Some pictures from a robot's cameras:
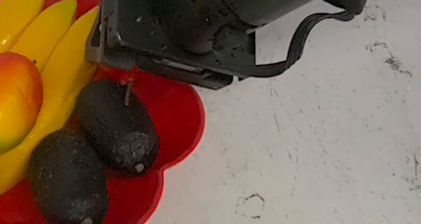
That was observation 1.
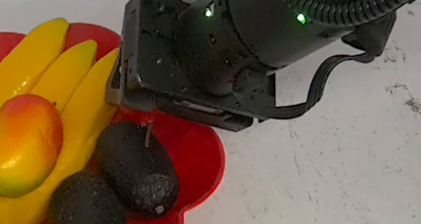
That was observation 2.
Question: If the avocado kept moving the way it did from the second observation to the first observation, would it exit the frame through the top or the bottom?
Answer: The top.

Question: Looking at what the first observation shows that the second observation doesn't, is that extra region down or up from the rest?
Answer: Down.

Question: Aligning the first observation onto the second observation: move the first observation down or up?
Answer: Down.

